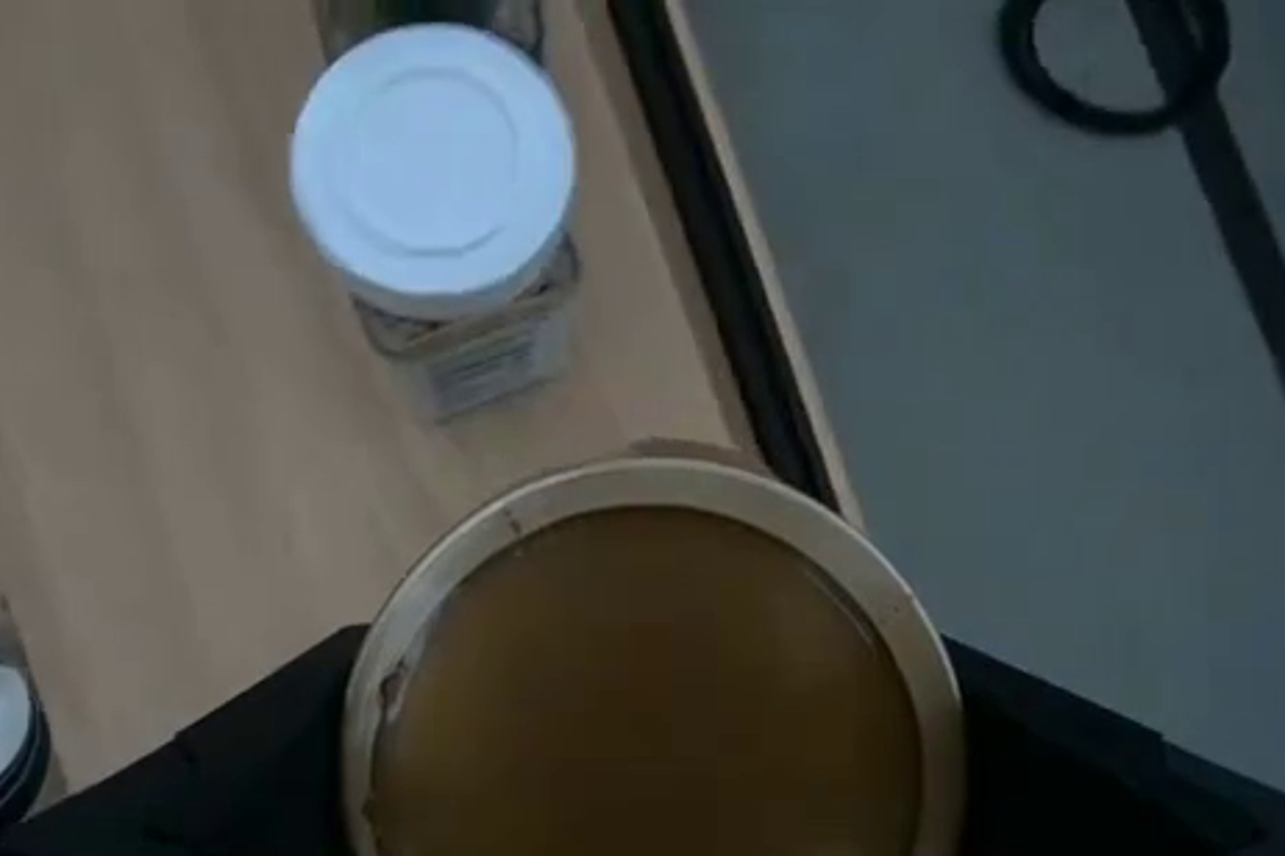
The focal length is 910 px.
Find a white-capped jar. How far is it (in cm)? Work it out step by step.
Pixel: (432, 137)
Edges: (336, 268), (572, 150)
Span in the image = √((572 − 336)² + (268 − 150)²) = 264 px
True span ≈ 4.1 cm
Depth = focal length × true span / span in the image = 910 × 4.1 / 264 = 14.1 cm
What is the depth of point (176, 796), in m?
0.064
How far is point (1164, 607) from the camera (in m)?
1.192
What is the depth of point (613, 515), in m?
0.083
